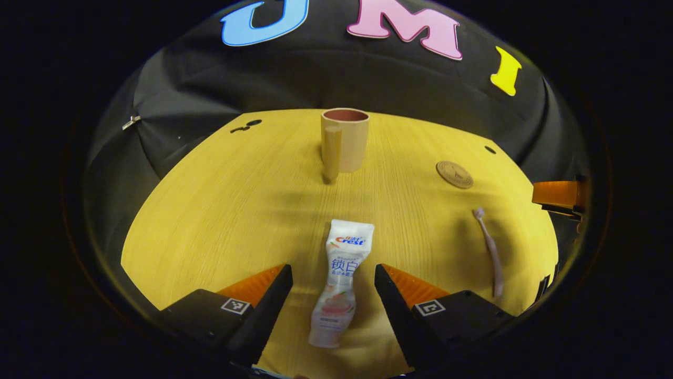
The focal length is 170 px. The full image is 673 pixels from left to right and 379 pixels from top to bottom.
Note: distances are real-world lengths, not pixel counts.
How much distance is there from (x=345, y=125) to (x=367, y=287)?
22.7 centimetres

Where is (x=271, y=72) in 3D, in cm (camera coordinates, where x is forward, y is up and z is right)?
(36.8, 43.2, -20.2)

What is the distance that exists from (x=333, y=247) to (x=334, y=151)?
0.129 meters

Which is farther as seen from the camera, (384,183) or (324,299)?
(384,183)

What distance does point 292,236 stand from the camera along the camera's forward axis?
0.187 meters

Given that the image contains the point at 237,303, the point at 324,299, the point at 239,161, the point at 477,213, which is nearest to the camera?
the point at 237,303

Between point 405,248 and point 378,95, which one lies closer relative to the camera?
point 405,248

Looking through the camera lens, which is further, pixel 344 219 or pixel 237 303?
pixel 344 219

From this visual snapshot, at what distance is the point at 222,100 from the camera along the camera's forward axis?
436 millimetres

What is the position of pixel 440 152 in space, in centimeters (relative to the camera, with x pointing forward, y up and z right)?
(35.0, 11.6, 26.1)

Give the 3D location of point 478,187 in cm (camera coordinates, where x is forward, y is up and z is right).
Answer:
(26.1, 1.4, 30.3)

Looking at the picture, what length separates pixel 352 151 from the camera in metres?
0.250

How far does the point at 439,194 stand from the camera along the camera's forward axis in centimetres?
24.5

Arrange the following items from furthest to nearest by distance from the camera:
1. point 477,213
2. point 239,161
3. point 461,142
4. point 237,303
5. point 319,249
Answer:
1. point 461,142
2. point 239,161
3. point 477,213
4. point 319,249
5. point 237,303

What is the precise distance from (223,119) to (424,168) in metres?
0.715

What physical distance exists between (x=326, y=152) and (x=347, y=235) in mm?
119

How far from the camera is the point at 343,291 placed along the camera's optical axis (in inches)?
4.71

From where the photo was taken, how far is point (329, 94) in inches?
18.03

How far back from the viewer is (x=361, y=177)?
0.268 meters

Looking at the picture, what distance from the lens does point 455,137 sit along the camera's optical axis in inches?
17.19

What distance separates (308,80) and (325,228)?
49.9 cm

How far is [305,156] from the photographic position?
12.13 inches

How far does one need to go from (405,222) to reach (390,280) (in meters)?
0.112
